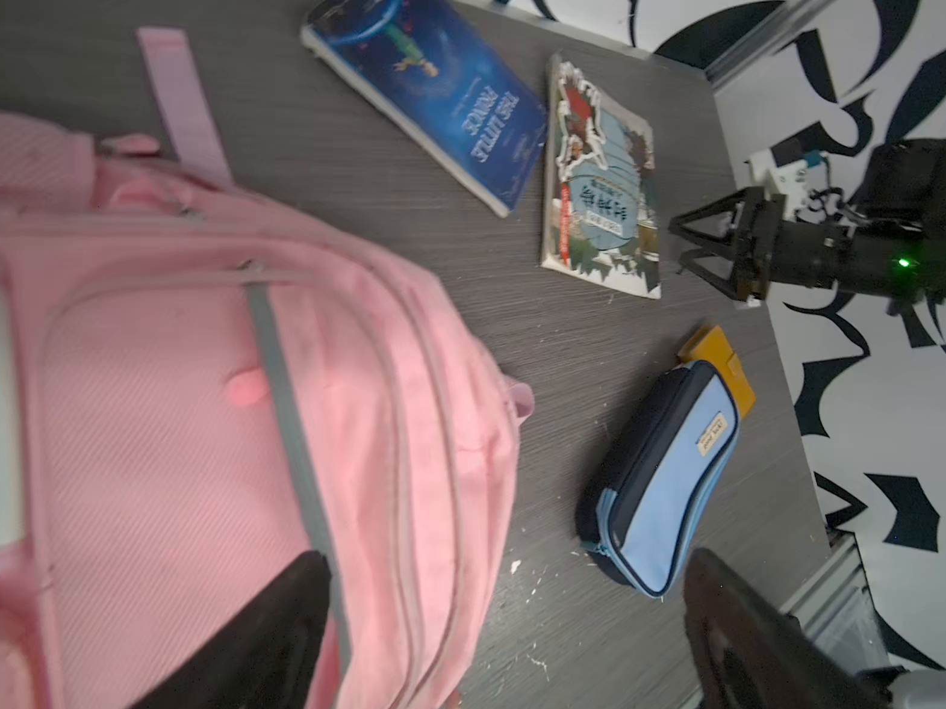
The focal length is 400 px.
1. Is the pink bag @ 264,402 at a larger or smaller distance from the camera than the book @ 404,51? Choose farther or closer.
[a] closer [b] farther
[a] closer
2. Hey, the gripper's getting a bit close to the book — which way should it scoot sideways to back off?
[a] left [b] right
[b] right
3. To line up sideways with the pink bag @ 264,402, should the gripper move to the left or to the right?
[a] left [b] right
[a] left
